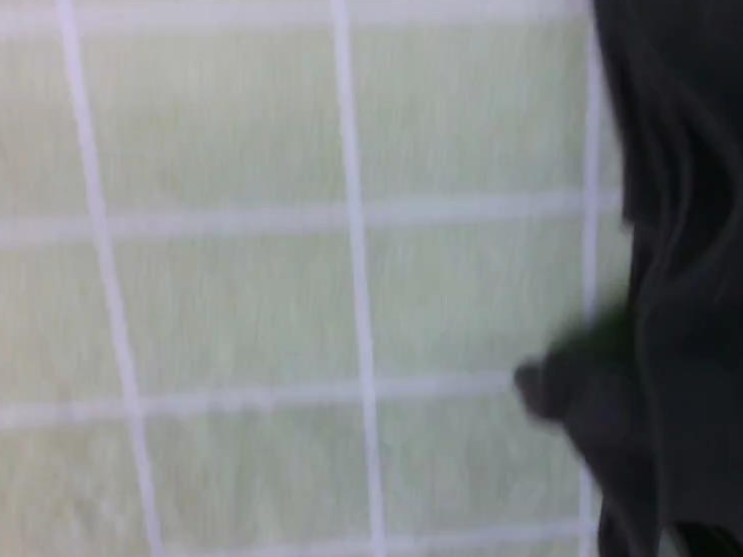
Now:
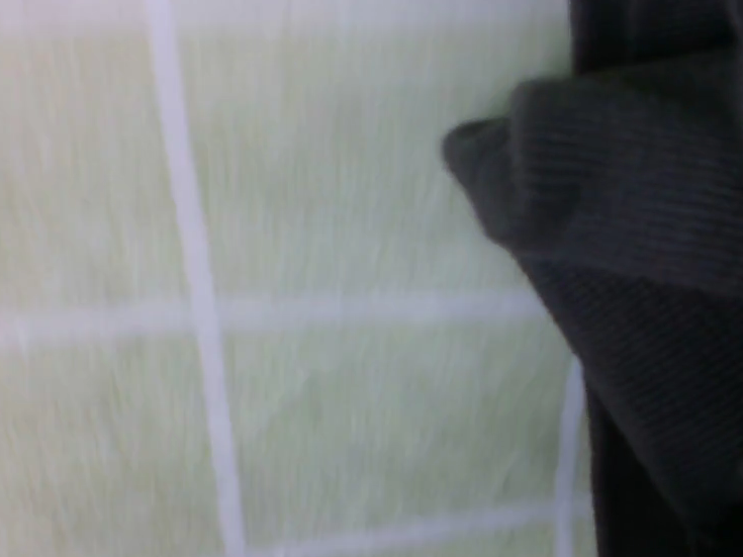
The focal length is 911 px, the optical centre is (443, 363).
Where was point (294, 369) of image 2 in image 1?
out of view
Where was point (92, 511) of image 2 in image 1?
out of view
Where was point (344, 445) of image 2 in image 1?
out of view
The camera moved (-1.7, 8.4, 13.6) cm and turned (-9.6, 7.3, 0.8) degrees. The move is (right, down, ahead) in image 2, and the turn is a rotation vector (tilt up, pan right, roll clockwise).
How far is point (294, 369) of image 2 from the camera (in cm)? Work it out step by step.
Match in image 1: out of view, so can't triangulate
Depth by eye: about 11.7 cm
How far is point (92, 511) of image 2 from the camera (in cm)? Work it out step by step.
Match in image 1: out of view, so can't triangulate
Depth by eye: about 11.9 cm
